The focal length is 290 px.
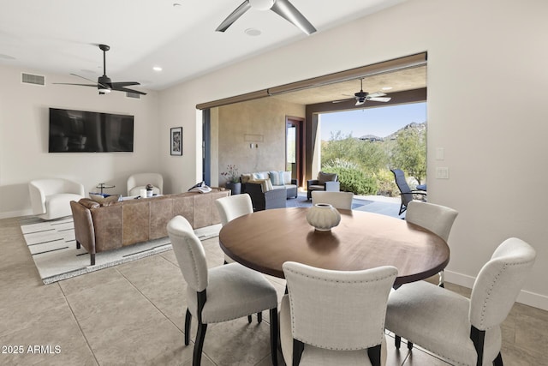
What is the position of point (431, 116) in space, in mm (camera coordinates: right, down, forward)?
(1606, -679, 2918)

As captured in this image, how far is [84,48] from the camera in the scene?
4.47 meters

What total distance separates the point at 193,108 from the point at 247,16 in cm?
313

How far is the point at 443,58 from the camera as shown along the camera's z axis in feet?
9.24

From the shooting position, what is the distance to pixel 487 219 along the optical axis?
104 inches

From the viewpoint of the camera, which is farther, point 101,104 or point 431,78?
point 101,104

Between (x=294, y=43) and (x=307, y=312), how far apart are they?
3.94 metres

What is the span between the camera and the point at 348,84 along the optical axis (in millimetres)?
6805

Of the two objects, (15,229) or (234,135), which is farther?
(234,135)

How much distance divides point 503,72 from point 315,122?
7.46 metres

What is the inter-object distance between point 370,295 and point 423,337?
0.59m

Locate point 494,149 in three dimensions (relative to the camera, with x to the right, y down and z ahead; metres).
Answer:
(1.98, -0.30, 2.58)

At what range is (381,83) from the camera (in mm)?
6754

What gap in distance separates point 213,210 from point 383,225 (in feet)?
9.85

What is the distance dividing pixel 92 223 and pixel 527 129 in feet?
14.3

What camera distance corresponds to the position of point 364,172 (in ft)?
30.3

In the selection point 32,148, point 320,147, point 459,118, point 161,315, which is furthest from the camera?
point 320,147

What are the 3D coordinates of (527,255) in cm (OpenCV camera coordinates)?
(102, 29, 116)

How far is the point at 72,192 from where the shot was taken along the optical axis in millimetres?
5848

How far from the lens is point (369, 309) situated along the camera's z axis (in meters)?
1.05

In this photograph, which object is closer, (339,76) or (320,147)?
(339,76)

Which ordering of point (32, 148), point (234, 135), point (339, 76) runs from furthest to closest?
1. point (234, 135)
2. point (32, 148)
3. point (339, 76)

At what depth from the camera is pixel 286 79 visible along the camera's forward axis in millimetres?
4254
